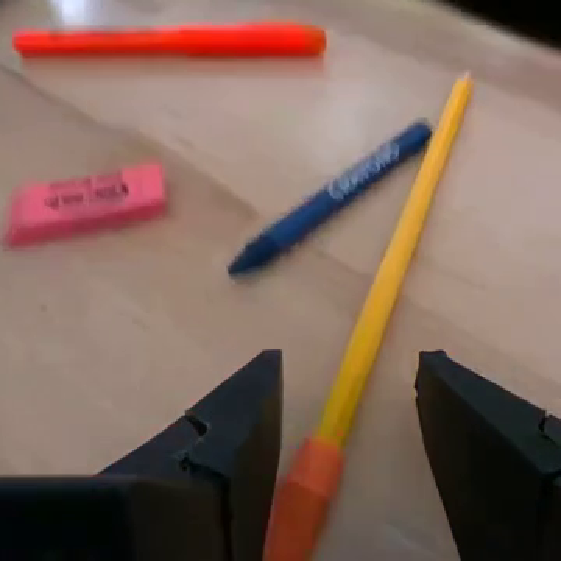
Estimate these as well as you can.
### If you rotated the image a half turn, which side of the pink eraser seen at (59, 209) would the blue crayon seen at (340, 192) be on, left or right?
left

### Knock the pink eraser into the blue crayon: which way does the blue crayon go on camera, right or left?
right

